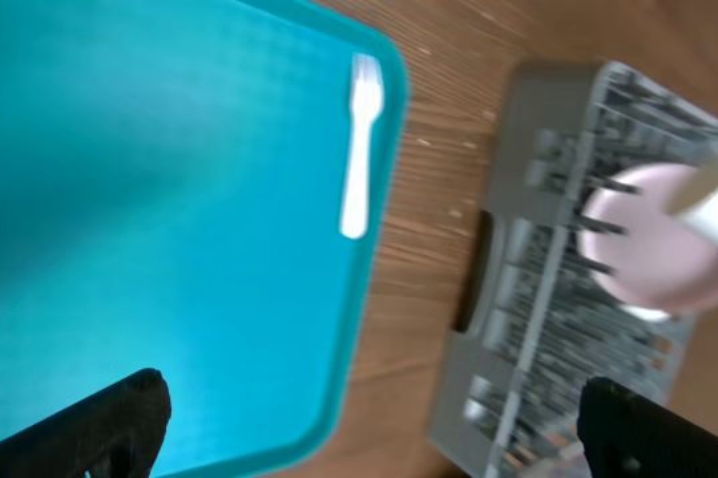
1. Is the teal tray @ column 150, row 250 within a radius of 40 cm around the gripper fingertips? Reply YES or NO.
YES
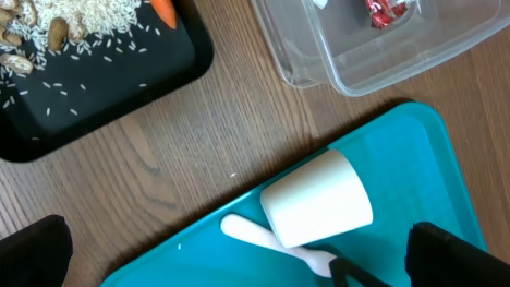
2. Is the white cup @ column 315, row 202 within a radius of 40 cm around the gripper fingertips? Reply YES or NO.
YES
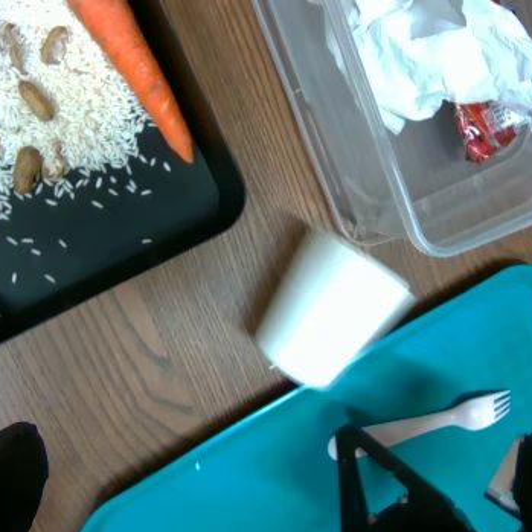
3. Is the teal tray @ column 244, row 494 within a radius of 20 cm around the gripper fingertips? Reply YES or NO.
NO
